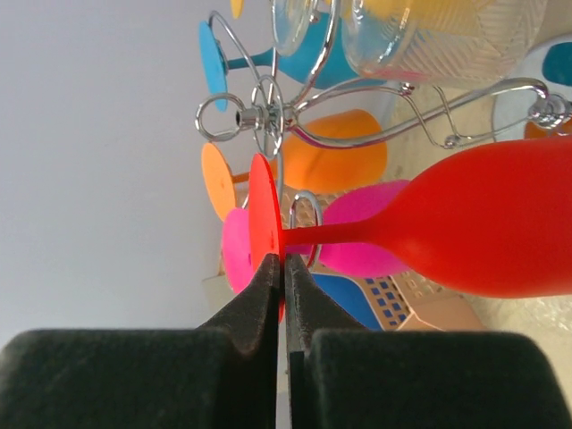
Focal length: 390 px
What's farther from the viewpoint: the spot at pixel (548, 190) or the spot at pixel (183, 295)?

In terms of distance to the camera, between the spot at pixel (548, 190) and the spot at pixel (183, 295) the larger belongs to the spot at pixel (183, 295).

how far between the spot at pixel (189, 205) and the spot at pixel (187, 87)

Measured point to point, the spot at pixel (189, 205) and the spot at pixel (187, 87) are 20.6 centimeters apart.

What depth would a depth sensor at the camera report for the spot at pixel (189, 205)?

The distance from the camera to the spot at pixel (189, 205) comes out to 64.0 centimeters.

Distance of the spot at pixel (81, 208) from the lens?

From where the picture was taken, the spot at pixel (81, 208) is about 57.2 centimeters away.

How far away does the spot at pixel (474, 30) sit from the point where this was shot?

The spot at pixel (474, 30) appears at a camera distance of 16.7 centimeters.

